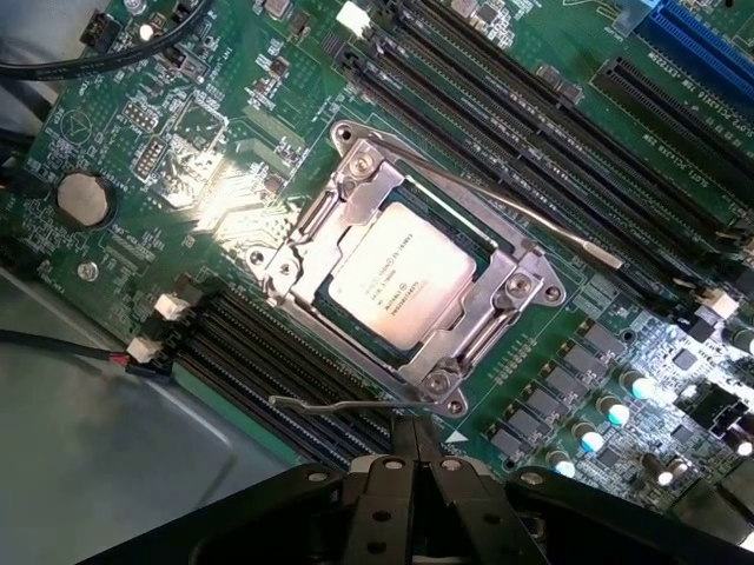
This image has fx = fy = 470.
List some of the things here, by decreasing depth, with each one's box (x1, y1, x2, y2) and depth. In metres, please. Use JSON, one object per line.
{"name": "black cable", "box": [0, 78, 53, 122], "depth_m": 0.189}
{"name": "black RAM slot", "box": [179, 347, 348, 468], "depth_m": 0.180}
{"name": "cylindrical capacitor", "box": [545, 450, 576, 478], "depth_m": 0.172}
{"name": "cylindrical capacitor", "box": [667, 457, 689, 480], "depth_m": 0.171}
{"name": "cylindrical capacitor", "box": [641, 453, 674, 486], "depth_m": 0.171}
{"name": "green motherboard", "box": [0, 0, 754, 511], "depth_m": 0.170}
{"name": "cylindrical capacitor", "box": [571, 421, 604, 452], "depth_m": 0.166}
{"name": "cylindrical capacitor", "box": [596, 394, 630, 426], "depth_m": 0.166}
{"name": "cylindrical capacitor", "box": [620, 371, 655, 400], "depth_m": 0.161}
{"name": "cylindrical capacitor", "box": [729, 328, 754, 355], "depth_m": 0.160}
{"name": "black RAM slot", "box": [343, 52, 672, 315], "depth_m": 0.159}
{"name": "black cable", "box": [0, 330, 127, 361], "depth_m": 0.158}
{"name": "black RAM slot", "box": [379, 48, 688, 285], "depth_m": 0.157}
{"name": "black RAM slot", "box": [411, 1, 729, 251], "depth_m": 0.152}
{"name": "black RAM slot", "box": [593, 58, 754, 206], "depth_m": 0.143}
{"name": "black cable", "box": [0, 0, 214, 81], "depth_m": 0.140}
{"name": "blue PCIe slot", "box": [636, 0, 754, 122], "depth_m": 0.140}

